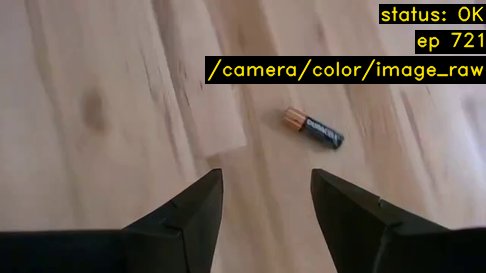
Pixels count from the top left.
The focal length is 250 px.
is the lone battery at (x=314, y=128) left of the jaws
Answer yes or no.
No.
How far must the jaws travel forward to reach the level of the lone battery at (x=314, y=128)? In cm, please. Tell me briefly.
About 9.0 centimeters along the axis.
